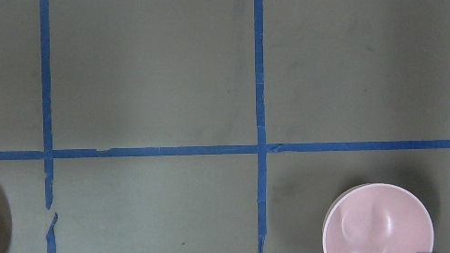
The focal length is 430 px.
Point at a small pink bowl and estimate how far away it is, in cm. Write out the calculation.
Position in the image: (377, 224)
Opposite edges: (323, 238), (432, 238)
Apparent size = 432 - 323 = 109 px
True size ≈ 11.6 cm
Depth = focal length × true size / apparent size = 430 × 11.6 / 109 = 45.8 cm
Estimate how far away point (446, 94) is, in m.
0.50
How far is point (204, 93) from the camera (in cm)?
49.0
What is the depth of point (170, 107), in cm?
48.9
